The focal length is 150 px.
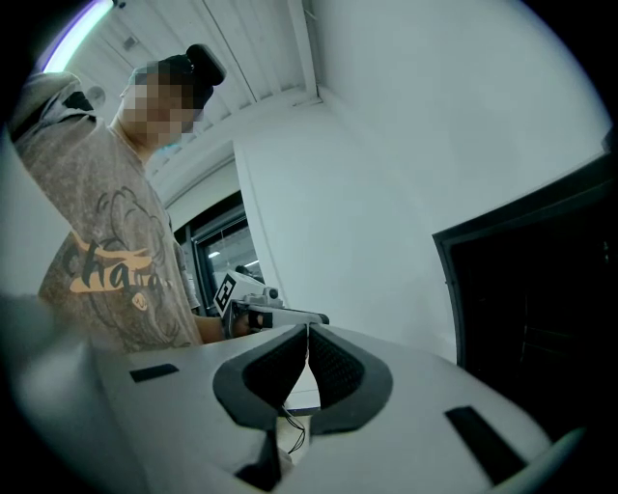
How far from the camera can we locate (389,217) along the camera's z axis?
0.847 m

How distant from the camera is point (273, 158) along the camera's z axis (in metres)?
1.064

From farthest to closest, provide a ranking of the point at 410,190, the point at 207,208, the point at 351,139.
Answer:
1. the point at 207,208
2. the point at 351,139
3. the point at 410,190

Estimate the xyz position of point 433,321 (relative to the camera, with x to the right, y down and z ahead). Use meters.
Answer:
(0.803, 0.469, 0.714)

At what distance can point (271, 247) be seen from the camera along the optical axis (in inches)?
38.14

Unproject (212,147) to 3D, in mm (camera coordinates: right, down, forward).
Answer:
(-1042, -1114, 1224)

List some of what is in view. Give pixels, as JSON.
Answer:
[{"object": "fridge", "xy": [541, 310]}]

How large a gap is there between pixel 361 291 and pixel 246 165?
132.8 centimetres

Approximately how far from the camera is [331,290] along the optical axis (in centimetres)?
86.8

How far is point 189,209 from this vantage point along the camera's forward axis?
1463mm

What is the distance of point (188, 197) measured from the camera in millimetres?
1485

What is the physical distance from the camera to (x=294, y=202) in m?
0.984

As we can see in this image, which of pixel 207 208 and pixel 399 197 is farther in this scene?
pixel 207 208

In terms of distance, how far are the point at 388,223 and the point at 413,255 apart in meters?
0.254

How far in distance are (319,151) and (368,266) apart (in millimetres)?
921

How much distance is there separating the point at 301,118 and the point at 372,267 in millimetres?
1436

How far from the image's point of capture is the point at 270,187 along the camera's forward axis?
1032 mm
